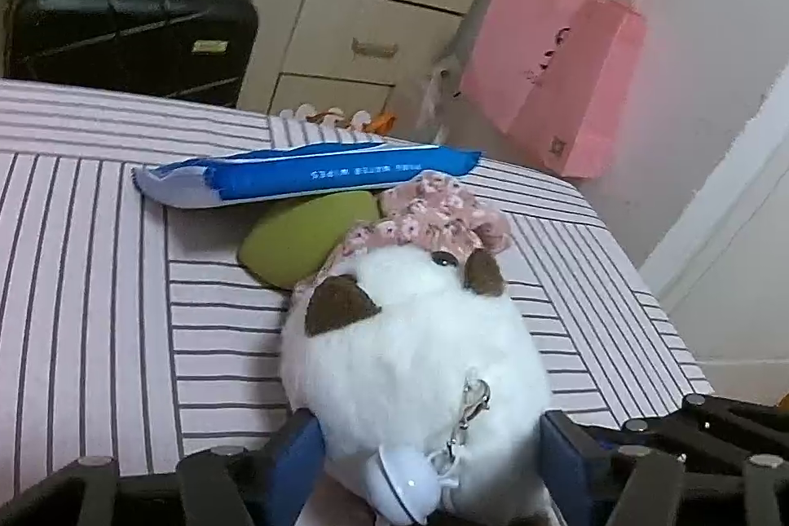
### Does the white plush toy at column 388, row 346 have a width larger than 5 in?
no

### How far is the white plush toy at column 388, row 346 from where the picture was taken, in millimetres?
around 146 mm

